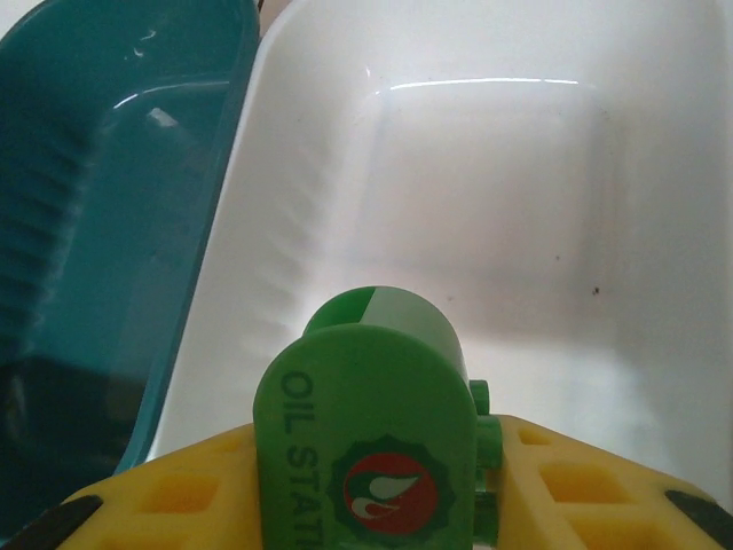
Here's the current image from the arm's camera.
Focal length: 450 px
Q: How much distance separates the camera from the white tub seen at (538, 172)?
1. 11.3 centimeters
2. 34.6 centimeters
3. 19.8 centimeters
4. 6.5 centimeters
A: 3
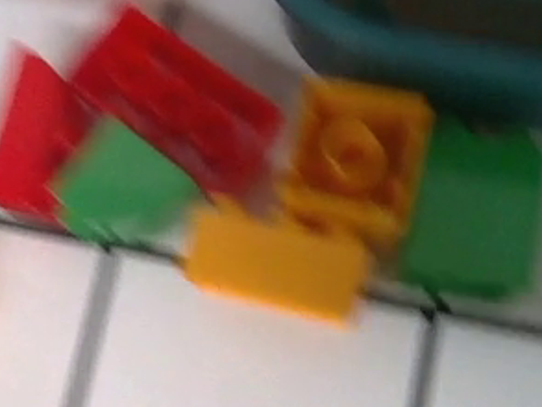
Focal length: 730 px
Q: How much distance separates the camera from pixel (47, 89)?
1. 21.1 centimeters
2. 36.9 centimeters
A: 1
